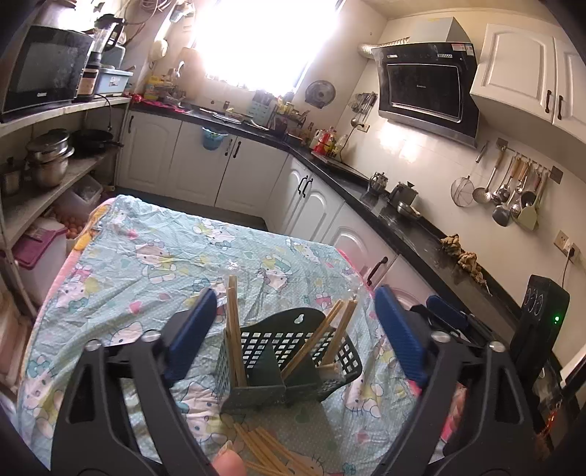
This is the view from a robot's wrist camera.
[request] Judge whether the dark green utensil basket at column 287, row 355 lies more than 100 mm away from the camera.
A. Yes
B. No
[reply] A. Yes
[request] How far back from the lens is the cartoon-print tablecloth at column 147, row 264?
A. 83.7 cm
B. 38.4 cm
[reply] B. 38.4 cm
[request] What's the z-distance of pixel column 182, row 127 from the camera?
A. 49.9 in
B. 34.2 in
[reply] A. 49.9 in
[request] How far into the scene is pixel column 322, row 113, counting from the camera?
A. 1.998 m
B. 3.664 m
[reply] A. 1.998 m
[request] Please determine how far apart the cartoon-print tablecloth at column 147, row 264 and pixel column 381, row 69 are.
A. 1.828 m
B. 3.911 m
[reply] A. 1.828 m
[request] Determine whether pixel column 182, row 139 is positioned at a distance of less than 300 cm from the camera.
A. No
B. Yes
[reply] B. Yes
